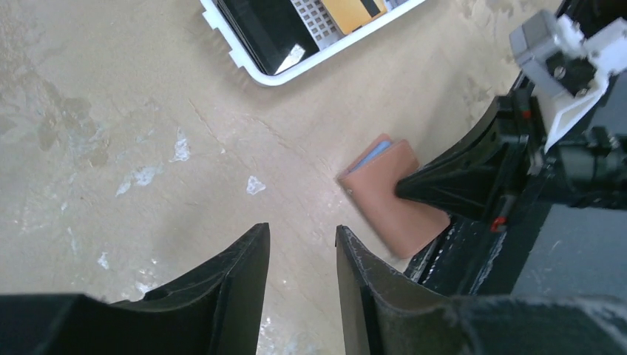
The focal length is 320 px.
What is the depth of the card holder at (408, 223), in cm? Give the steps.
True span ≈ 11.9 cm
Opposite edges: (364, 150), (431, 240)
Span in the image = √((431 - 364)² + (240 - 150)²) = 112 px
Distance = focal length · true span / span in the image = 320 · 11.9 / 112 = 34.0 cm
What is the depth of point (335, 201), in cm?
31.4
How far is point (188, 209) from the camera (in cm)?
27.1
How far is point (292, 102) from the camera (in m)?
0.305
